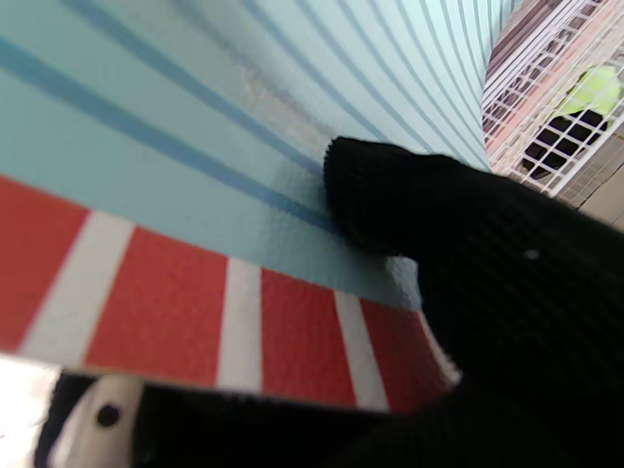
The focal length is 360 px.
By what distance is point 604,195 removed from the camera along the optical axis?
44.1 centimetres

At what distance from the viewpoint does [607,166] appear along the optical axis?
0.450 metres

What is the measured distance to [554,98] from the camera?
0.949 feet

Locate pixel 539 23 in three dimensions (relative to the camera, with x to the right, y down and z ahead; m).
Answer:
(0.192, -0.177, 0.298)

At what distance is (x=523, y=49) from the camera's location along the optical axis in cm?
27.1

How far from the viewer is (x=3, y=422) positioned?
17.4 cm

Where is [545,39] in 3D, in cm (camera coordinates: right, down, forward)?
(17.9, -14.9, 27.1)

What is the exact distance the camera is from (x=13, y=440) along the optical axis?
0.188 meters

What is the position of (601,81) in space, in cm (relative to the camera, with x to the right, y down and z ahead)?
(24.4, -12.8, 29.6)

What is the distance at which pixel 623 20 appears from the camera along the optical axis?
0.306 m

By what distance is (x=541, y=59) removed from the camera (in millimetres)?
275

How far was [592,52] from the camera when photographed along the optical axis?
0.294 m
